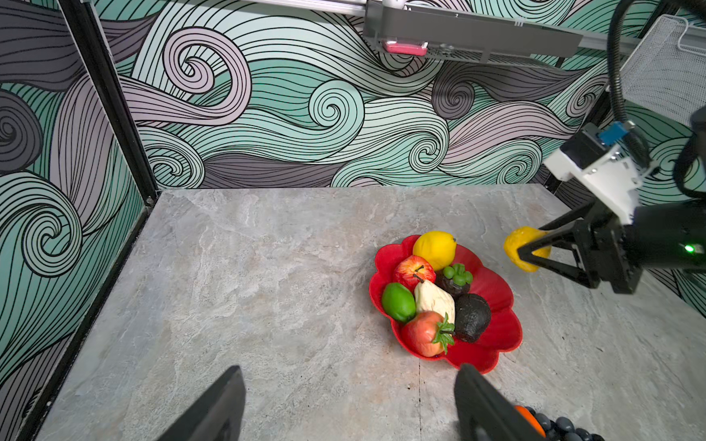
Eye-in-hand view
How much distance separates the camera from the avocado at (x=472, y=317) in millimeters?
The avocado at (x=472, y=317) lies at roughly 432mm from the camera.
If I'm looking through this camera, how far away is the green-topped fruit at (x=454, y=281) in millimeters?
The scene depth at the green-topped fruit at (x=454, y=281) is 479mm.
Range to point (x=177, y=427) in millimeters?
Point (x=177, y=427) is at a depth of 65mm.
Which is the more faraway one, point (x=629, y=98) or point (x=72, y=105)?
Of the pair point (x=629, y=98) and point (x=72, y=105), the one farther out is point (x=629, y=98).
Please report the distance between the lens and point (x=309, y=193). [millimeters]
The distance between the camera and point (x=309, y=193) comes out to 714mm.
